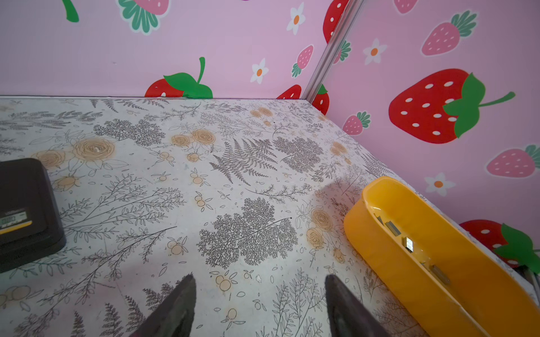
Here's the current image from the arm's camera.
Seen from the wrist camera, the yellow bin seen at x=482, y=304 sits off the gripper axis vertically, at 20.1 cm down.
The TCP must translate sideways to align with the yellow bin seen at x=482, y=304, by 33.6 cm to the right.
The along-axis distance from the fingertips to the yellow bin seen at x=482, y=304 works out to 10.8 cm.
